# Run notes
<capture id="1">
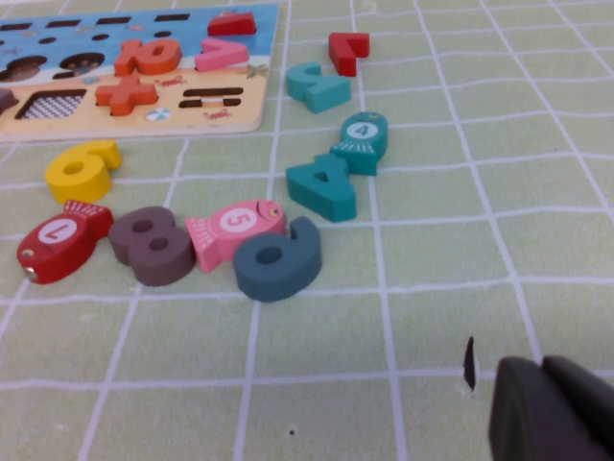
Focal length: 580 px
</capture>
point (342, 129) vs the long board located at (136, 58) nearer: point (342, 129)
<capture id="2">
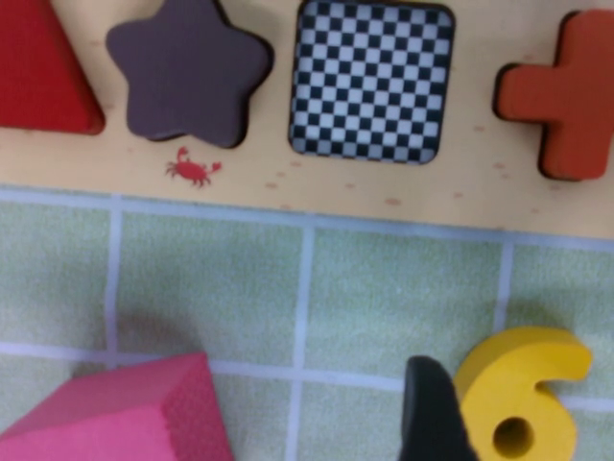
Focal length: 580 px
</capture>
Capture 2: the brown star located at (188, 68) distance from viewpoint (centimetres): 13
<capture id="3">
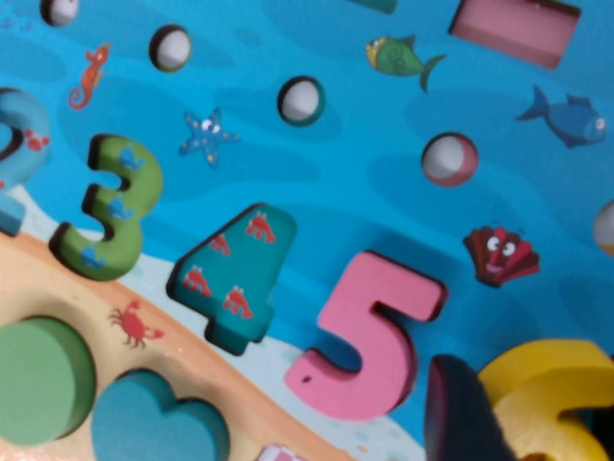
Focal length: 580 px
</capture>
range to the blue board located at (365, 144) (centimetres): 15
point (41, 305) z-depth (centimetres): 18
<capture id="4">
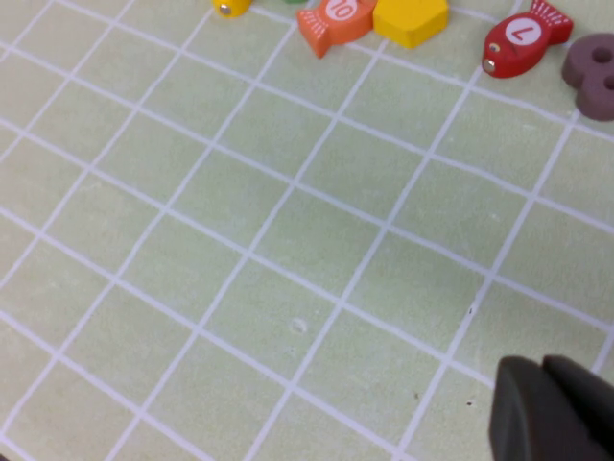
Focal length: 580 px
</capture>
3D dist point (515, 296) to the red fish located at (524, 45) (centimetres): 12
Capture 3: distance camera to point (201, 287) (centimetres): 16
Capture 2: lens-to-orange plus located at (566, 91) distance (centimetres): 13
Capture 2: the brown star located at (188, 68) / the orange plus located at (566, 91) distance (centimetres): 8
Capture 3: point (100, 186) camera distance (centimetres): 17
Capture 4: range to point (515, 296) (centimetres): 23
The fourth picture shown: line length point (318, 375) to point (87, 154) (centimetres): 16
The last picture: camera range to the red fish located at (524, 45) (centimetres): 26
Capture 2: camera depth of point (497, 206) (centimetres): 14
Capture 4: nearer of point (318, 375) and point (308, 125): point (318, 375)
